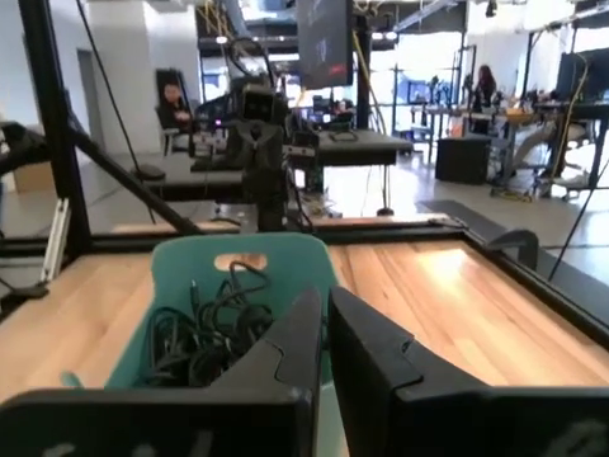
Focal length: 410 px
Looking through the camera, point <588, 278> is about 254.9 cm away.
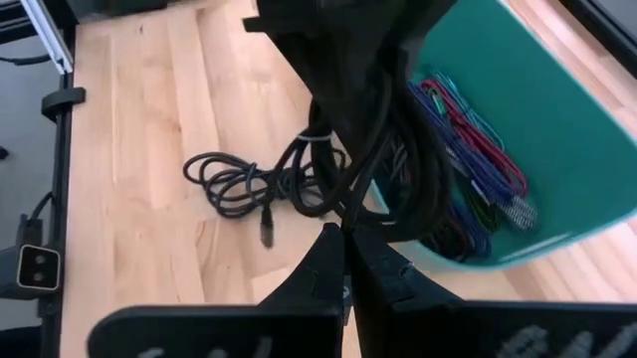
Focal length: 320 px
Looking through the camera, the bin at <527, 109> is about 32.0 cm away.
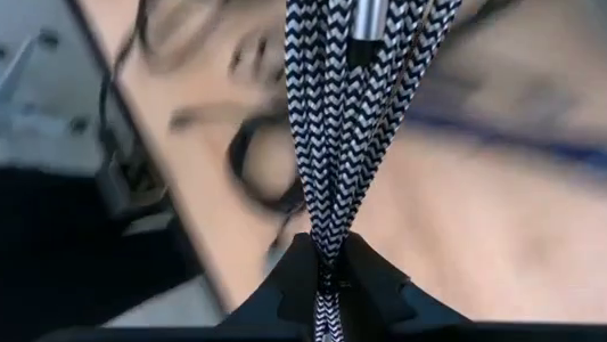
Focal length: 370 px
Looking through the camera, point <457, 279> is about 25.5 cm away.
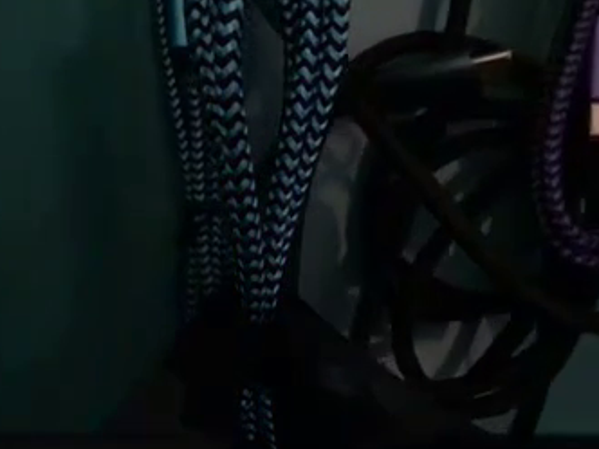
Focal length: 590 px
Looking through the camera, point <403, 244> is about 13.3 cm away.
